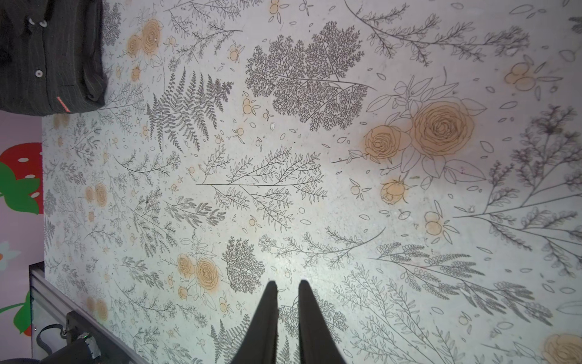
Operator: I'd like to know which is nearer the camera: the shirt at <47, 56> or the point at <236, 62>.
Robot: point at <236, 62>
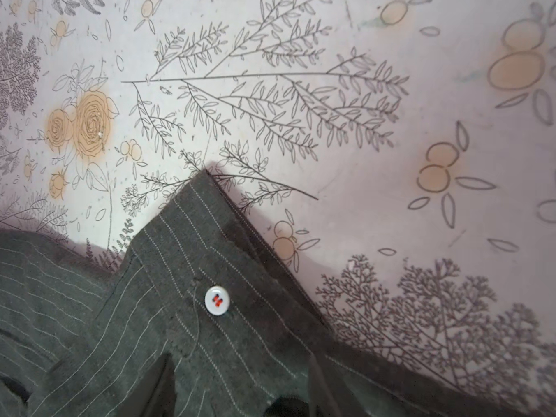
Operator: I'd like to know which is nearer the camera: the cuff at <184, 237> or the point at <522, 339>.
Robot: point at <522, 339>
